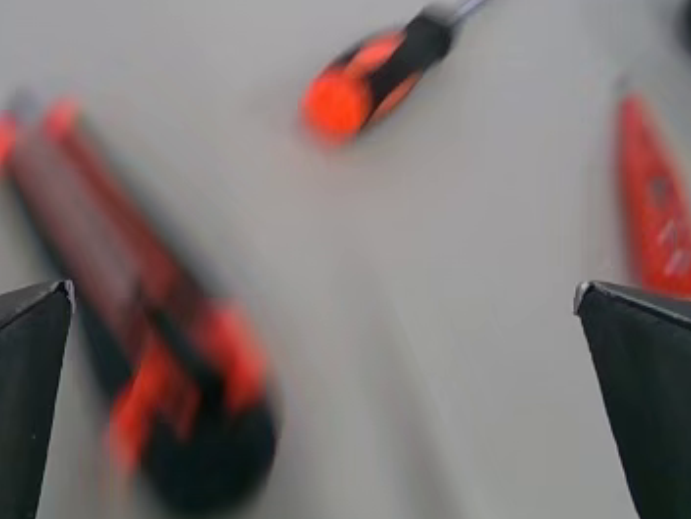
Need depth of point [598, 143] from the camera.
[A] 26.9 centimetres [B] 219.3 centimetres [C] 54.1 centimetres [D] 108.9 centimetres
A
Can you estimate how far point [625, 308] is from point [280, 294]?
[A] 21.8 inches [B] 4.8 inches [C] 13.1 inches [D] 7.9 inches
B
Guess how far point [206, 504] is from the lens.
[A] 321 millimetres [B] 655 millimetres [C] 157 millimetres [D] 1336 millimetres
C
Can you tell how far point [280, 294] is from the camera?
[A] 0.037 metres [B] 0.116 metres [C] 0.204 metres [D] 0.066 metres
C
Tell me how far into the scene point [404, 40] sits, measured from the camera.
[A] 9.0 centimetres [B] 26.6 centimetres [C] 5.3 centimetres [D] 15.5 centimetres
B
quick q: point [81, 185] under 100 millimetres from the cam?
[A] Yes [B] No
B
